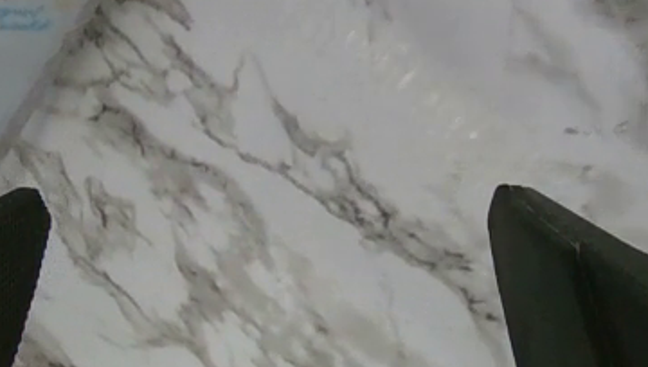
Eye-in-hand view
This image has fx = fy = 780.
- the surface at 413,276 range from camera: 0.26 meters.
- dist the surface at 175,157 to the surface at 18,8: 0.08 meters.
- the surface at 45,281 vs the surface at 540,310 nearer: The surface at 540,310.
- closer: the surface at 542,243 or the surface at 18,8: The surface at 542,243.
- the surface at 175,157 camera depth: 0.28 meters.
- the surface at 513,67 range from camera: 0.23 meters.
